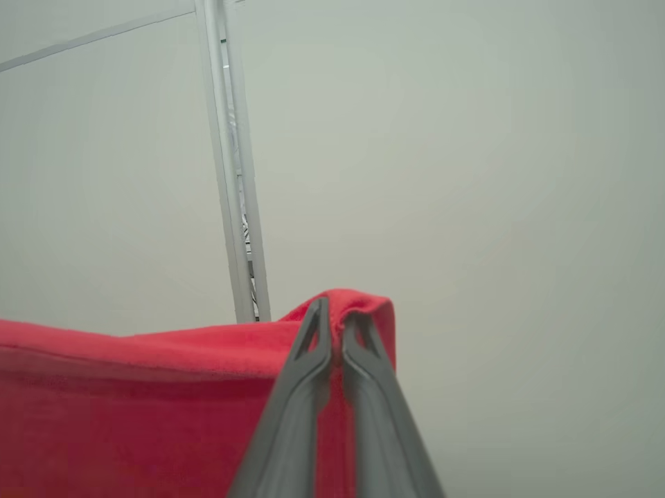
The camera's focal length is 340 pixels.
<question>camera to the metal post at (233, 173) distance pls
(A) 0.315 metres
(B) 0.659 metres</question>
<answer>B</answer>
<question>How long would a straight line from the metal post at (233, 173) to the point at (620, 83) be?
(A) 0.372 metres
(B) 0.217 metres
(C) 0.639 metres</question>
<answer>C</answer>
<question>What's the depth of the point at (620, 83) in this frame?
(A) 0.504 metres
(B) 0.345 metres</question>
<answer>A</answer>
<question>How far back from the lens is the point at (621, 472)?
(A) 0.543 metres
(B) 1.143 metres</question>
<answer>A</answer>
